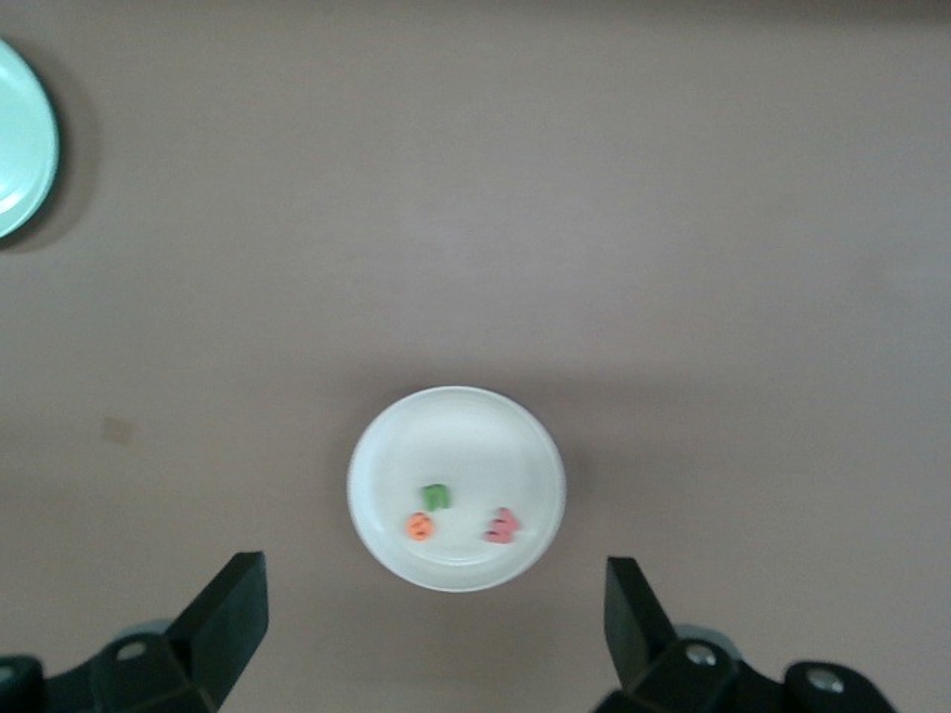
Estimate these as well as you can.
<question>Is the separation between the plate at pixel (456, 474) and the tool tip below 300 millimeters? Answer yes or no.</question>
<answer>no</answer>
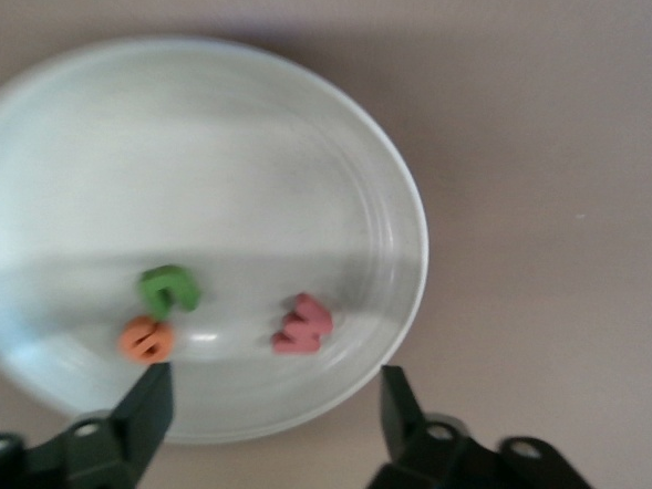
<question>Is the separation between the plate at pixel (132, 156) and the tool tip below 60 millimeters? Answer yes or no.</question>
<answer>no</answer>
